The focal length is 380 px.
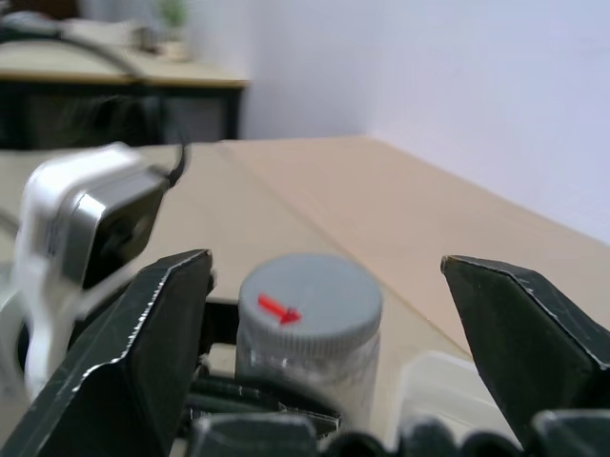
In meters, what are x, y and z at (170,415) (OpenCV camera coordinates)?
(-0.024, 0.035, 0.069)

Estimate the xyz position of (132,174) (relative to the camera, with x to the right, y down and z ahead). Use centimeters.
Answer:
(-6.1, -1.9, 13.4)

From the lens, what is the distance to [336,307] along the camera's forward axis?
0.420 ft

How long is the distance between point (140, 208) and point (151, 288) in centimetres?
7.1

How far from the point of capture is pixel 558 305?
6.7 cm

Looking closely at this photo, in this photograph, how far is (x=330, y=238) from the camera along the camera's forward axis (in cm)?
44.1

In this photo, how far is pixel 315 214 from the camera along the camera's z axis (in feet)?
1.615

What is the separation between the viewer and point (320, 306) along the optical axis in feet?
0.420

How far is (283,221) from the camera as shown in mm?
466

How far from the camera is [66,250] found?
0.390ft

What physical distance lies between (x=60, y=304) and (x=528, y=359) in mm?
138

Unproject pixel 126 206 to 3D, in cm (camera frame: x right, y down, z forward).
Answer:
(-5.8, -0.7, 12.4)

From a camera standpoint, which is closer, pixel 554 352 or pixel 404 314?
pixel 554 352

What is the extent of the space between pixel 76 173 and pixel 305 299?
86mm

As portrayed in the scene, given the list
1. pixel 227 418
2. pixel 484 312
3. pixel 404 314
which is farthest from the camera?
pixel 404 314

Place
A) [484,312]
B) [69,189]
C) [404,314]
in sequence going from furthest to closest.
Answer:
[404,314] → [69,189] → [484,312]

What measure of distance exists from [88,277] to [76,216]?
0.074 feet

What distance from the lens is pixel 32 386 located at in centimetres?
13.1

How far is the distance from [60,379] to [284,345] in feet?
0.235

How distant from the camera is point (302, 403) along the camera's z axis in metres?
0.125

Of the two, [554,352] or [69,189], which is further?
[69,189]

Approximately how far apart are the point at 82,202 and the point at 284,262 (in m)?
0.072
